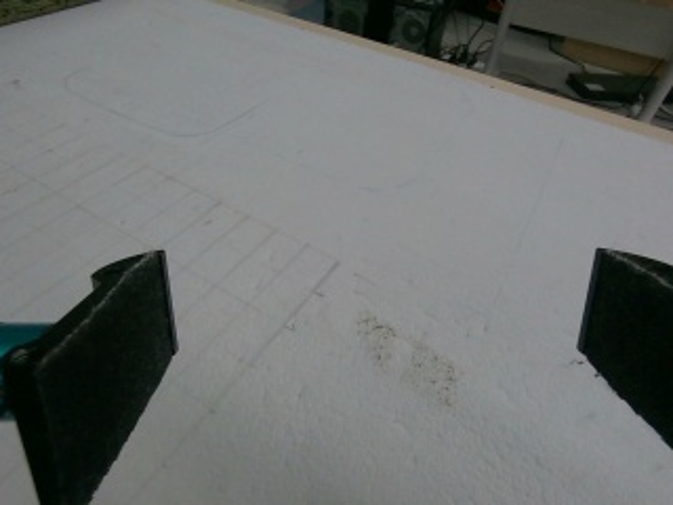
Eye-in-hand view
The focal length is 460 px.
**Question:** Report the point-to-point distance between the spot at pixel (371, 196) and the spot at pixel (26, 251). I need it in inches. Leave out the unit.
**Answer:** 7.2

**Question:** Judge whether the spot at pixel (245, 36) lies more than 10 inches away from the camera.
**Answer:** Yes

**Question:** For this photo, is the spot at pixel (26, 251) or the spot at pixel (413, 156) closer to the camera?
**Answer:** spot at pixel (26, 251)

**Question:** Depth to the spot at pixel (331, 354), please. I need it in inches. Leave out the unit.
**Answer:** 7.6

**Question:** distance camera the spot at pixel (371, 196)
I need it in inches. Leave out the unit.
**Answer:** 10.8

